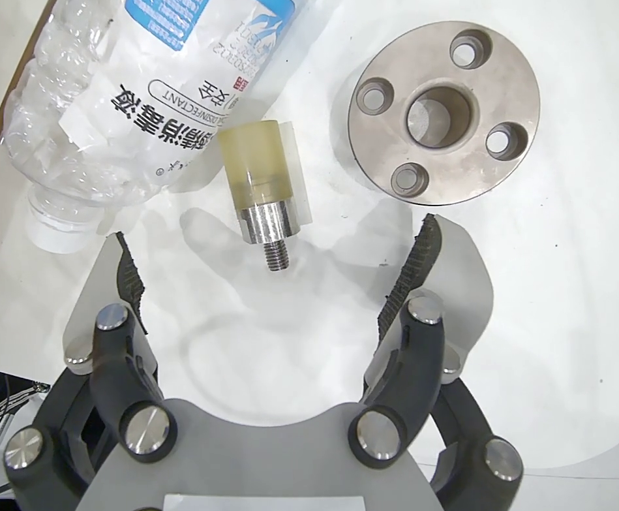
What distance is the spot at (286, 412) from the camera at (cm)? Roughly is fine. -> 18 centimetres
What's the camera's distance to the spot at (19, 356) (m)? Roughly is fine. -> 0.21 metres
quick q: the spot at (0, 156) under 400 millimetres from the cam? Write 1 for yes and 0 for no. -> 1
